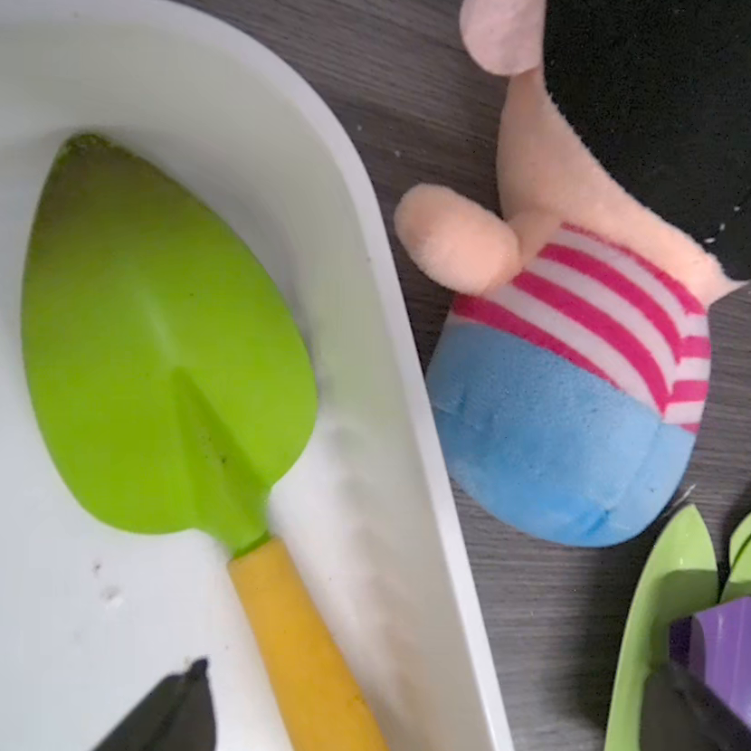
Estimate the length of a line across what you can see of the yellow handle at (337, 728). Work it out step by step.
Physical size ≈ 2.2 cm
Edges: (293, 747), (372, 715)
Size in pixels = √((372 − 293)² + (747 − 715)²) = 85 px
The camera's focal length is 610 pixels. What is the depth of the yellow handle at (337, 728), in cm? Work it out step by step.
Depth = focal length × physical size ÷ size in pixels = 610 × 2.2 ÷ 85 = 15.8 cm
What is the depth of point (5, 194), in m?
0.161
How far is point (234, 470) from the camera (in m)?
0.154
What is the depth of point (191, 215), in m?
0.141
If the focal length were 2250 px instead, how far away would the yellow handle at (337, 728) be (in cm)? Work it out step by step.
Depth = focal length × physical size ÷ size in pixels = 2250 × 2.2 ÷ 85 = 58.2 cm
